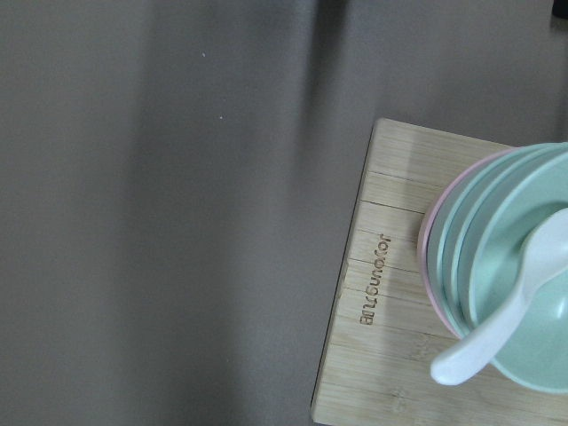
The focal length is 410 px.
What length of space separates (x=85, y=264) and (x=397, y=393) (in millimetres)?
263

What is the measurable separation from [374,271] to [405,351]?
68 millimetres

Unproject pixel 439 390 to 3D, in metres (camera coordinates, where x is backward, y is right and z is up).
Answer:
(-0.319, 0.120, -0.139)

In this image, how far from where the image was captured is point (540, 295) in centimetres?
26.1

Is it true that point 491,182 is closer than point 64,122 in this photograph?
Yes

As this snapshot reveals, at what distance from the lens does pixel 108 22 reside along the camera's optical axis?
1.030 feet

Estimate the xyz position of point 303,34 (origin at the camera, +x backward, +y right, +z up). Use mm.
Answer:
(-318, 14, 138)

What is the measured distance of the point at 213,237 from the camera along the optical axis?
0.324m

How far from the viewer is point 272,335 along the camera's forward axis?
32.9cm

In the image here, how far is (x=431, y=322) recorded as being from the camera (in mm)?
315

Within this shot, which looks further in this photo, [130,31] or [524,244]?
[130,31]

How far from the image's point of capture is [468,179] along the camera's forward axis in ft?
0.764

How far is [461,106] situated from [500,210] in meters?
0.159

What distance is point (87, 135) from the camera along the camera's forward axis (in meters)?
0.318

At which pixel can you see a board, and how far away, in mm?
[382,294], 313 mm

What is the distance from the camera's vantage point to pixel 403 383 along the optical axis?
1.042 ft

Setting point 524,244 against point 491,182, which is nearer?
point 491,182

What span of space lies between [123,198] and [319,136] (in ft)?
0.526
